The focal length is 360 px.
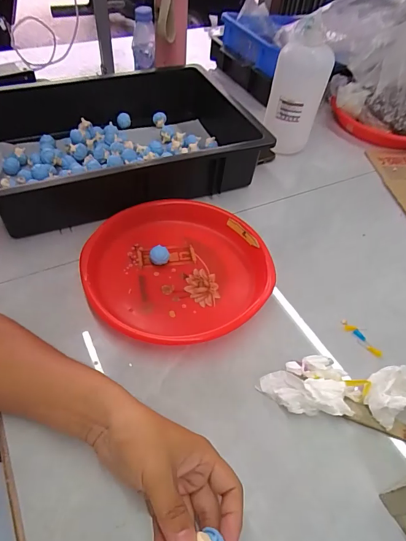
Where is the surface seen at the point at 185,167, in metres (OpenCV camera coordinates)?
(-0.030, -0.152, 0.554)

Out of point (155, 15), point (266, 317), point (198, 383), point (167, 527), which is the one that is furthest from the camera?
point (155, 15)

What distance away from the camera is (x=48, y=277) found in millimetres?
489

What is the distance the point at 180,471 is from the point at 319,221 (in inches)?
18.22

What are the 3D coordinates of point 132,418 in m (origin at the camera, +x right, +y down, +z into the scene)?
(-0.061, 0.127, 0.290)

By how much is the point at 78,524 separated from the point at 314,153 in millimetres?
729

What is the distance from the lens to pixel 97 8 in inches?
30.40

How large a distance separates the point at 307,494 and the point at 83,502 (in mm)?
215

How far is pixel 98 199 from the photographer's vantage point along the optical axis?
1.738ft

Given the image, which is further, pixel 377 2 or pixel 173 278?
pixel 377 2

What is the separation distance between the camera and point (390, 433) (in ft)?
1.251

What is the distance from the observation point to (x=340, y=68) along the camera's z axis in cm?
82.3

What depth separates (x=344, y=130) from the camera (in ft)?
2.621

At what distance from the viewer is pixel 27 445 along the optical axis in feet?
1.116

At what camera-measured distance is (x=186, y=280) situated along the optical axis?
1.653ft

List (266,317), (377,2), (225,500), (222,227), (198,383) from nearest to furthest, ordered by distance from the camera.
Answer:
1. (225,500)
2. (198,383)
3. (266,317)
4. (222,227)
5. (377,2)

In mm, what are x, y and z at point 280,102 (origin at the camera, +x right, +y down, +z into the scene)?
(131, -290, 667)

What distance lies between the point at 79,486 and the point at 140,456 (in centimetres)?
10.3

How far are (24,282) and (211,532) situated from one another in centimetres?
38.2

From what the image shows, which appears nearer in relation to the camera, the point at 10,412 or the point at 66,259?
the point at 10,412

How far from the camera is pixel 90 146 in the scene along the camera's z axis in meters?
0.661

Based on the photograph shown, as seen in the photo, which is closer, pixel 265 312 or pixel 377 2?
pixel 265 312

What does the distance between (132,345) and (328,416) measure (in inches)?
9.30
